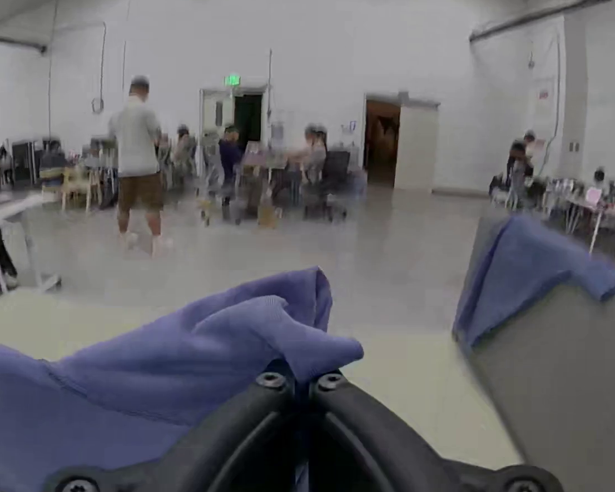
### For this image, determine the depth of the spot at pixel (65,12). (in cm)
502.3

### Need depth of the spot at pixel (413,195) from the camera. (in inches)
254.6

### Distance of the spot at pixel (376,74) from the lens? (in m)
5.971

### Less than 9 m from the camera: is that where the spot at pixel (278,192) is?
Yes

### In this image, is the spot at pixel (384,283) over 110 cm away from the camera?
Yes

